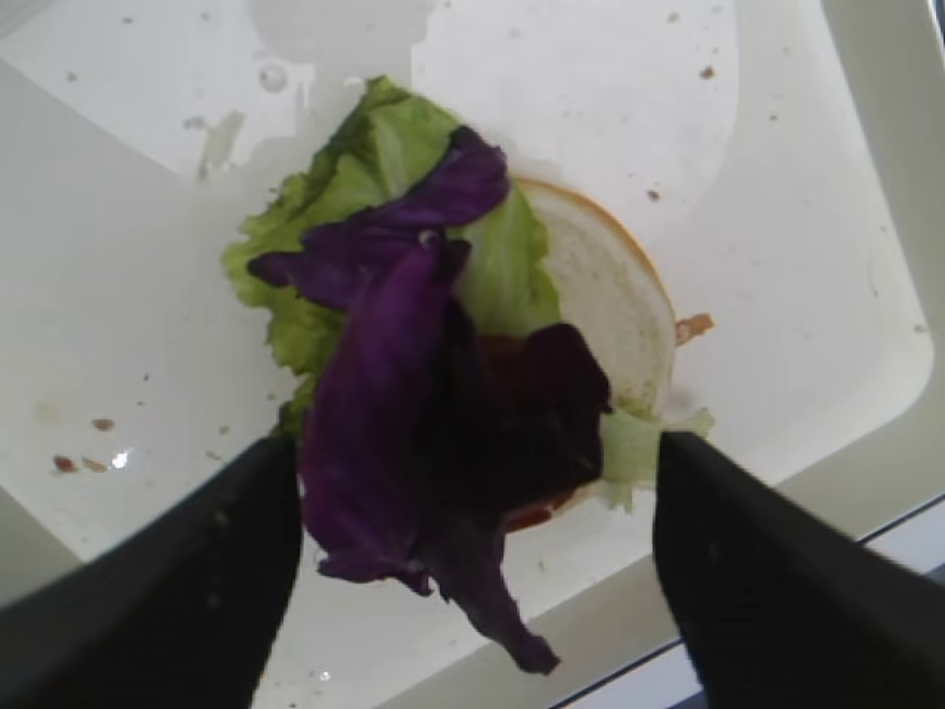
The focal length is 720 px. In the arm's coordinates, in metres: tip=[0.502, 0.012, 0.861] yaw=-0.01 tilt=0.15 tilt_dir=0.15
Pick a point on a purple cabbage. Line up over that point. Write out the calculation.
Purple cabbage: at (414, 430)
Spot straight below the gripper: (476, 473)
Error right in the picture ≈ -0.009 m
Error up in the picture ≈ 0.004 m
Picture right, in the arm's axes = (cos(yaw), sin(yaw)) = (cos(-0.01), sin(-0.01)) = (1.000, -0.010)
Picture up, in the arm's axes = (-sin(yaw), cos(yaw)) = (0.010, 1.000)
Move = error right × picture right + error up × picture up = -0.009 × (1.000, -0.010) + 0.004 × (0.010, 1.000) = (-0.009, 0.004) m
Target = tip + move = (0.502, 0.012) + (-0.009, 0.004) = (0.493, 0.016) m
Distance to move = √((-0.009)² + 0.004²) = 0.010 m
Lined up before moving (within 0.02 m)? 0.010 < 0.02, so yes
